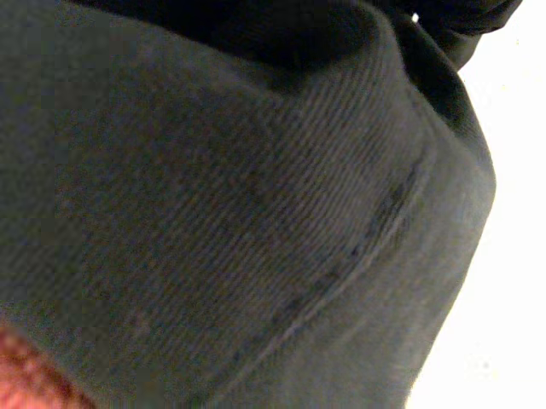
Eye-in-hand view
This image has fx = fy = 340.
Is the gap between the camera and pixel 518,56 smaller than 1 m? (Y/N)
Y.

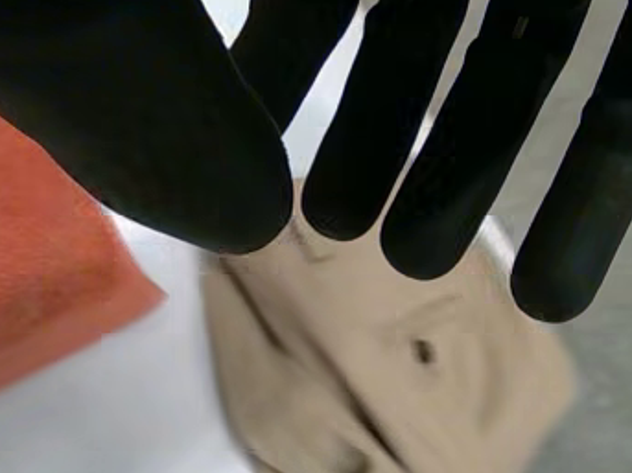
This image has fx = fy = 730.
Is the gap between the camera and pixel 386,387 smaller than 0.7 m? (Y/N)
Y.

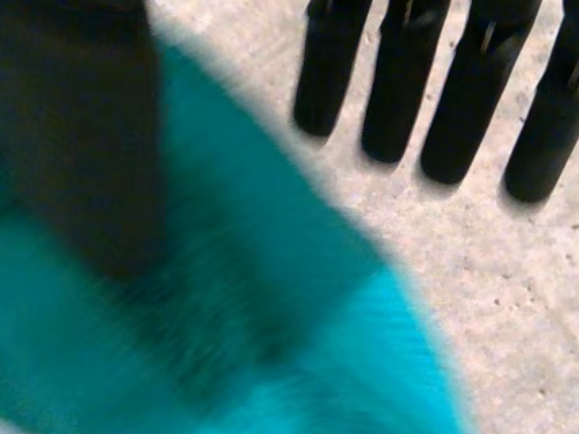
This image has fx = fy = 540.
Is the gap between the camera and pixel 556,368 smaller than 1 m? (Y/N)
Y.

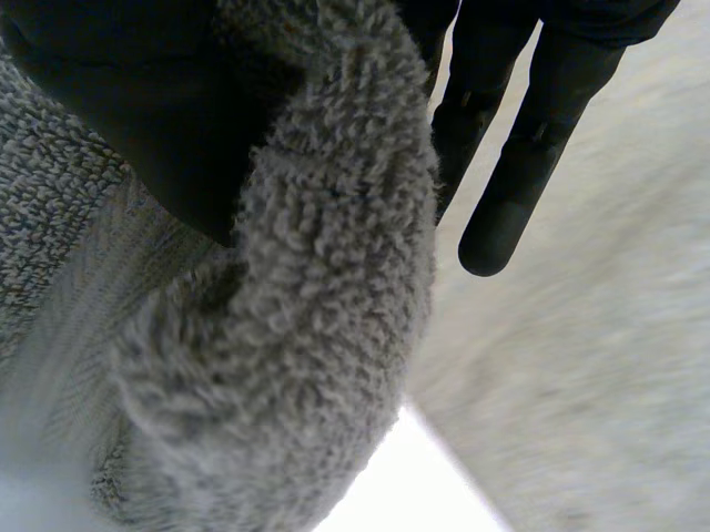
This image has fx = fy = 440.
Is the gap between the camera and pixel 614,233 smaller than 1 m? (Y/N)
Y.

